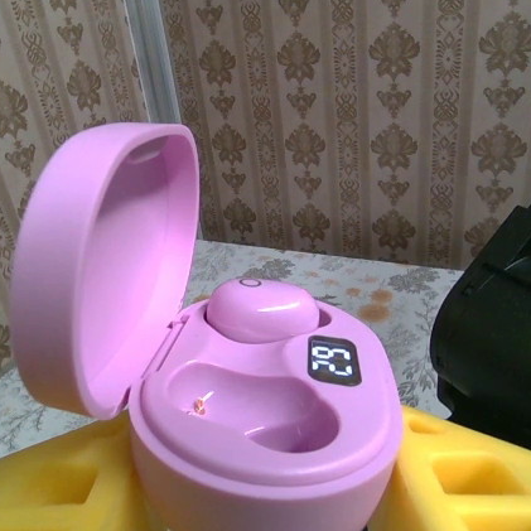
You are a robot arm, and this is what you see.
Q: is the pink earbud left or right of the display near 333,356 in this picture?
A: left
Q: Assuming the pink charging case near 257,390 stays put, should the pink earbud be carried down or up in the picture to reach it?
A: down
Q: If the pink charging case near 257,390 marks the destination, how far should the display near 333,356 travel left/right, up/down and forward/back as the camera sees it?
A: 13 mm to the left, 4 mm down, 6 mm back
